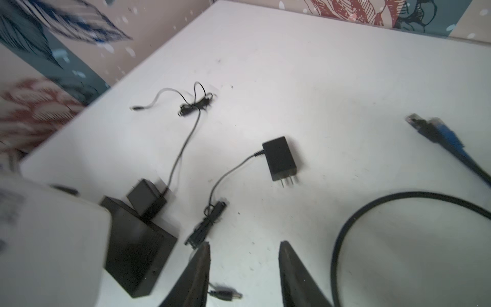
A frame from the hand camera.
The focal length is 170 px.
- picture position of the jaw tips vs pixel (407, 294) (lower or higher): higher
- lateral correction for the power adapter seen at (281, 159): right
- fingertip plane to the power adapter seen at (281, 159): 0.14 m
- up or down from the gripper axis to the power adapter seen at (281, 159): down
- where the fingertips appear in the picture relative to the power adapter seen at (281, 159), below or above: below
